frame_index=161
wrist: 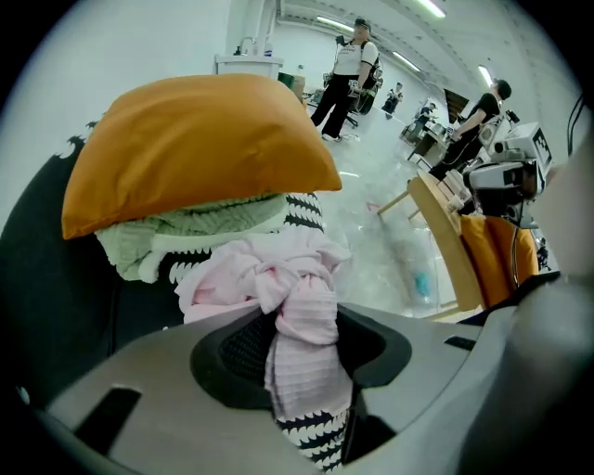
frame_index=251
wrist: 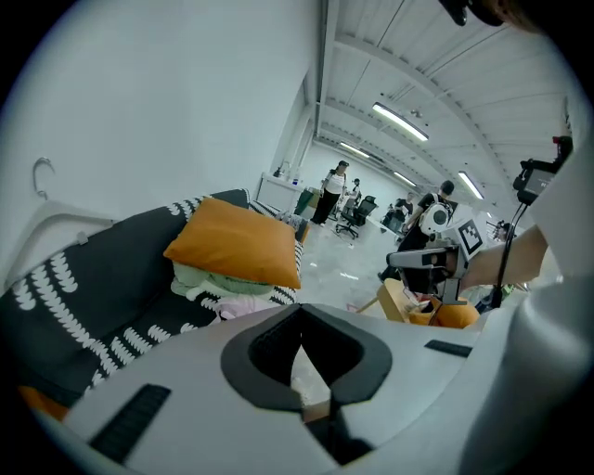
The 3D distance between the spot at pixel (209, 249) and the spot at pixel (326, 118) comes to 483.9 cm.
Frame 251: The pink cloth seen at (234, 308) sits 40.6 cm from the camera.
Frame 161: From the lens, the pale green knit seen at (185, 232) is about 23.9 cm away.
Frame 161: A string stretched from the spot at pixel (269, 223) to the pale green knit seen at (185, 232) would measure 18.1 cm.
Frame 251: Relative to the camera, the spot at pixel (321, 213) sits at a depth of 328.4 cm.
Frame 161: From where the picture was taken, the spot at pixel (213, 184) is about 17.1 cm away.
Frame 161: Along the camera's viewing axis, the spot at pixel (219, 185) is 17.7 cm out.
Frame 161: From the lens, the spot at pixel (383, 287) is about 73.0 cm away.
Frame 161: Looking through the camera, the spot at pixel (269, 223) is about 31.2 cm away.
